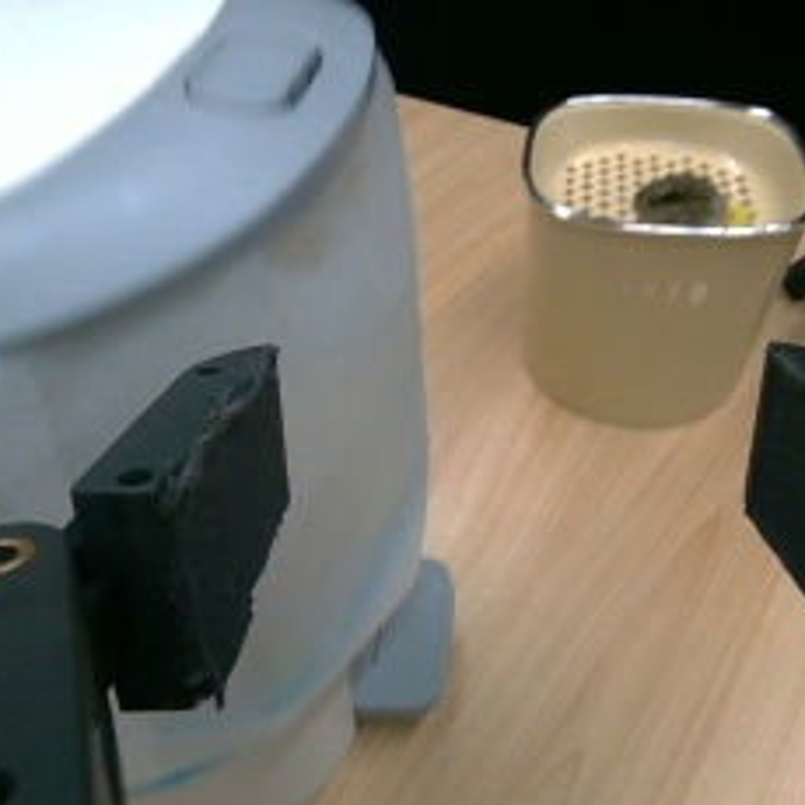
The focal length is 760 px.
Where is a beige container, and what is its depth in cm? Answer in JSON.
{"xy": [673, 183], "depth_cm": 39.4}
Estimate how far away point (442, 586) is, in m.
0.320
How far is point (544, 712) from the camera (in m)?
0.314
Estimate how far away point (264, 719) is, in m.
0.192
